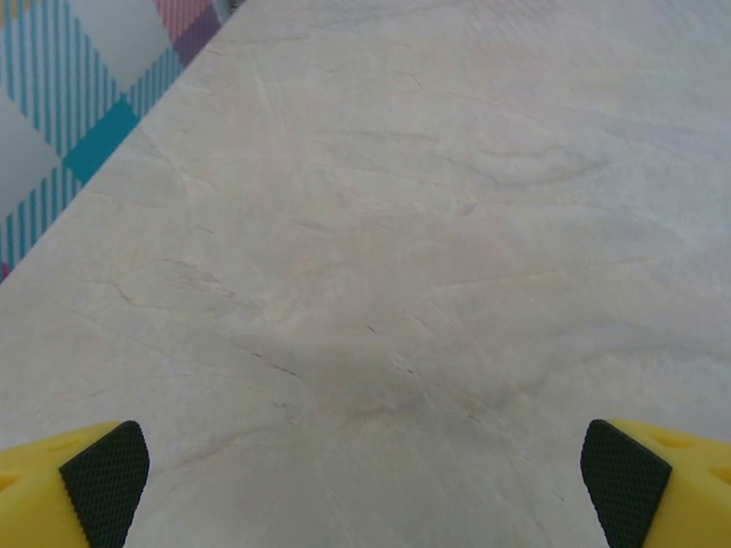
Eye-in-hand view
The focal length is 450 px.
Question: Check: the surface at <396, 485> nearer than 31 centimeters to camera?
Answer: yes

Question: Give the 3D distance separating the surface at <29, 298> and the surface at <631, 202>. Reply in plain English.
Answer: The distance of the surface at <29, 298> from the surface at <631, 202> is about 33.2 centimeters.

Question: Is the separation between the surface at <585, 22> and the camera under 80 centimeters?
Answer: yes

Question: I'd like the distance from the camera to the surface at <458, 262>. Reply in plain English.
Answer: The distance between the lens and the surface at <458, 262> is 22.5 centimeters.

Question: Let me check the distance from the surface at <396, 485> to the surface at <585, 22>. Reply in plain English.
Answer: The actual distance between the surface at <396, 485> and the surface at <585, 22> is close to 35.4 centimeters.

Question: Is the surface at <603, 70> at a shallower depth than the surface at <631, 202>?
Answer: no

Question: How far from the camera would you say the surface at <251, 285> is? Reply in plain English.
Answer: In this image, the depth of the surface at <251, 285> is roughly 23.5 centimeters.

Question: How far into the scene is the surface at <29, 298>, counting from the camera? Reply in plain English.
Answer: Looking through the camera, the surface at <29, 298> is about 25.0 centimeters away.

